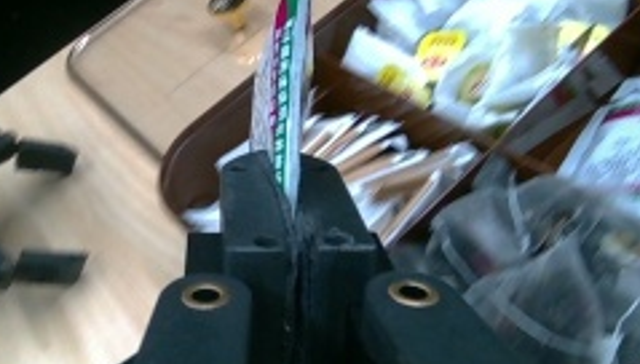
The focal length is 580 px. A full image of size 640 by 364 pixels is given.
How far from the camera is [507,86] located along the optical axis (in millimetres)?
300

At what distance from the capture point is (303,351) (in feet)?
0.270

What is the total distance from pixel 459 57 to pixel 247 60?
0.178 metres

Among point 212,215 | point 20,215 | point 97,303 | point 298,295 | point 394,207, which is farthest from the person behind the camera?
point 20,215

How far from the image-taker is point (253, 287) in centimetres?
7.8

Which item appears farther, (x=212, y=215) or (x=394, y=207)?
(x=212, y=215)

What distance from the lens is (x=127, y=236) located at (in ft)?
1.171

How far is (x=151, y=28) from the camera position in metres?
0.488

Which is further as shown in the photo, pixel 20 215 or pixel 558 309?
pixel 20 215

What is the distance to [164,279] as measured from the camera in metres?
0.332

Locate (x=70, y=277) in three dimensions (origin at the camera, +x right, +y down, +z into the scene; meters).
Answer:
(-0.148, 0.057, 0.330)

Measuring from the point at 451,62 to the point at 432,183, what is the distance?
0.241 feet

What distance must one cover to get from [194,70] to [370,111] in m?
0.173

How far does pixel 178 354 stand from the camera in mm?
59

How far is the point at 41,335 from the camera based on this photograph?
0.326m

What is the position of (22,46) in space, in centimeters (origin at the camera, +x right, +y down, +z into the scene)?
(-49.3, -22.5, 89.7)

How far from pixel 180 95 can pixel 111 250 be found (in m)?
0.133

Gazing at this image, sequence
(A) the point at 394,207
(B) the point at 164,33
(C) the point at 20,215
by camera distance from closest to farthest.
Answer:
(A) the point at 394,207 → (C) the point at 20,215 → (B) the point at 164,33

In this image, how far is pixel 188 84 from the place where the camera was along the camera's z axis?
0.430 metres

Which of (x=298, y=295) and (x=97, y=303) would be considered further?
(x=97, y=303)

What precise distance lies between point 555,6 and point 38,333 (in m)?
0.343

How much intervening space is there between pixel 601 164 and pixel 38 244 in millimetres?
328

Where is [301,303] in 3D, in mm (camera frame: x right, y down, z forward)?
(-3, 17, 83)
